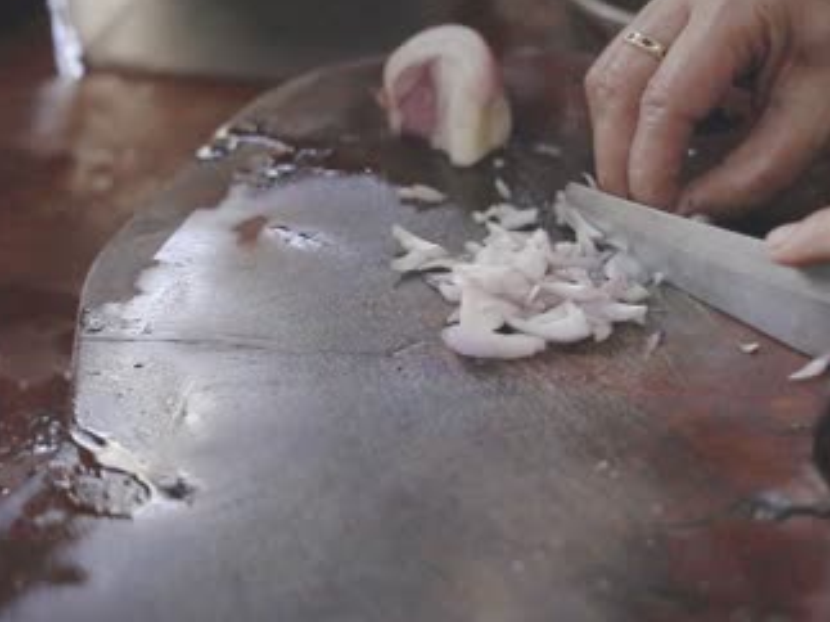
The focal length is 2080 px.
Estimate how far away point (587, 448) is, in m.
0.839
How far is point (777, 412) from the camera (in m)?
0.860
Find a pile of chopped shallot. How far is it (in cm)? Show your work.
Location: (530, 284)
Opposite edges: (391, 266), (656, 284)
Span in the image = √((656 − 391)² + (284 − 266)²) = 266 px
Physical span ≈ 11.7 cm
Depth = focal length × physical span ÷ span in the image = 2080 × 11.7 ÷ 266 = 91.5 cm
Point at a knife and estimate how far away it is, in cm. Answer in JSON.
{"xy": [728, 271], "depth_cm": 91.2}
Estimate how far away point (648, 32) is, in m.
0.985
